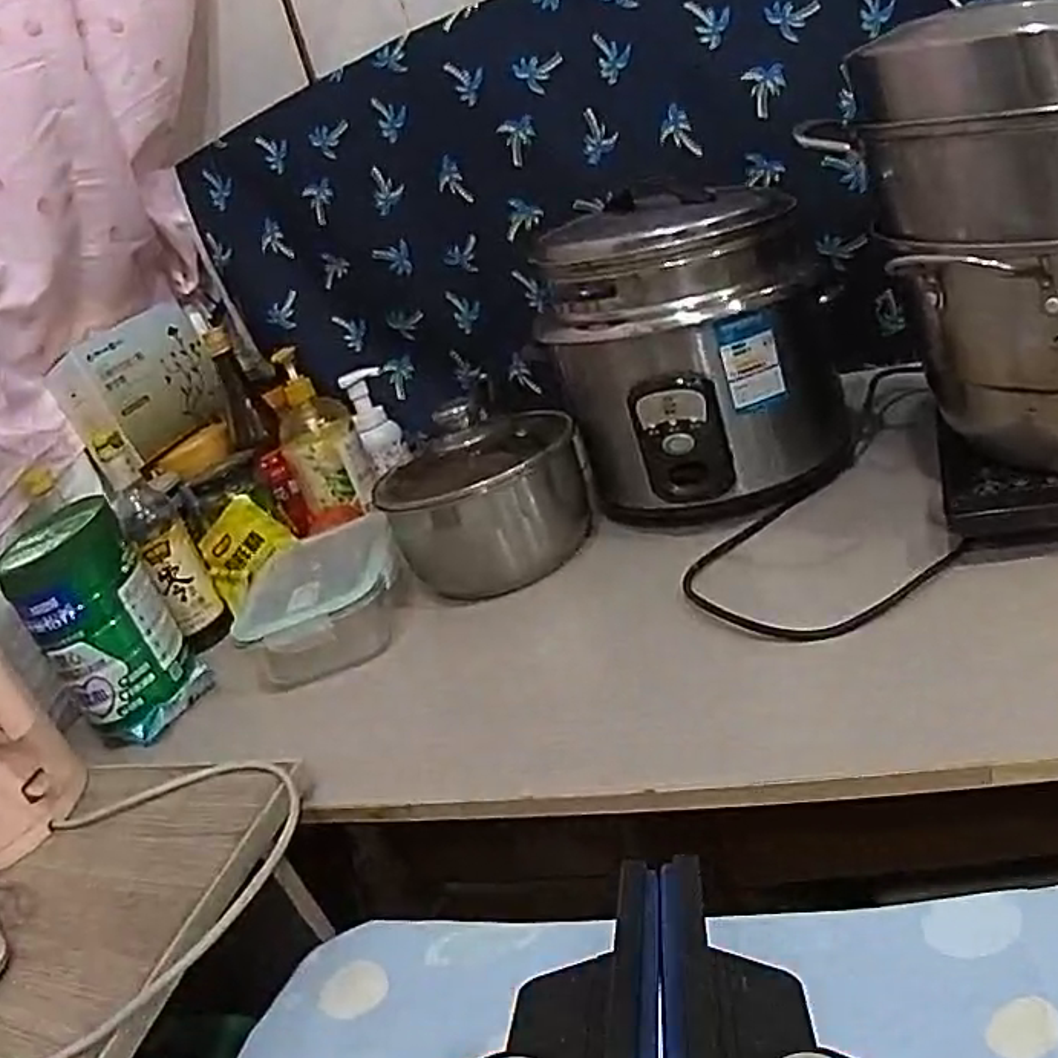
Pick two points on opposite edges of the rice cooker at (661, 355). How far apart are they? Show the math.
Real size ≈ 22.6 cm
Edges: (557, 372), (825, 330)
Size in the image = √((825 − 557)² + (372 − 330)²) = 271 px
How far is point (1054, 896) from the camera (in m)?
0.433
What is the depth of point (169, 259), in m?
1.015
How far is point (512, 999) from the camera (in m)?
0.486
